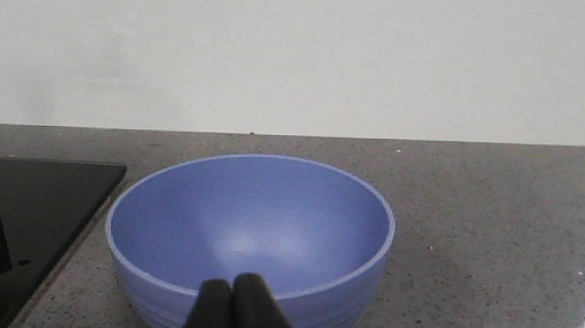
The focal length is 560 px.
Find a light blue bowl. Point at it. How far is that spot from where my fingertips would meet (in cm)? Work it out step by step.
Where the fingertips would meet: at (237, 319), depth ≈ 11.7 cm
Light blue bowl: at (301, 223), depth ≈ 35.0 cm
Ahead = object depth - fingertip depth = 35.0 - 11.7 = 23.3 cm
Right of the fingertips ≈ 4.1 cm
Down from the fingertips ≈ 0.4 cm
Straight-line distance = √(ahead² + right² + down²) = √(23.3² + 4.1² + 0.4²) = 23.7 cm
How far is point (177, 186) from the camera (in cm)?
34.6
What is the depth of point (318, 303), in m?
0.23
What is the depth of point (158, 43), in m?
0.57
